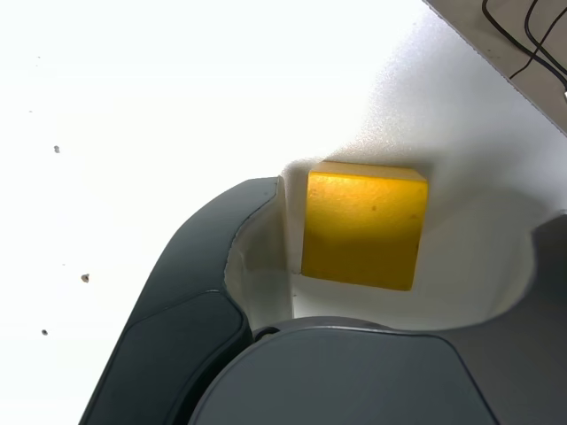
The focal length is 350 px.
Query: Is it the spot at pixel <72, 43> or the spot at pixel <74, 397> that's closer to the camera?
Result: the spot at pixel <72, 43>
Query: What's the camera depth reading for the spot at pixel <214, 162>? A rough figure will do. Write numbers in words.
Result: seventeen centimetres
Query: When you look at this photo, can you tell me which of the two, the spot at pixel <499, 85> or the spot at pixel <455, 260>, is positioned farther away from the camera that took it?
Result: the spot at pixel <455, 260>
Query: Quick check: how far is the spot at pixel <214, 162> from the spot at pixel <493, 267>? A rough figure will do. Write numbers in words.
Result: fourteen centimetres
Query: What depth does the camera see the spot at pixel <476, 194> at? A rough figure will do. Write numbers in words.
Result: fifteen centimetres
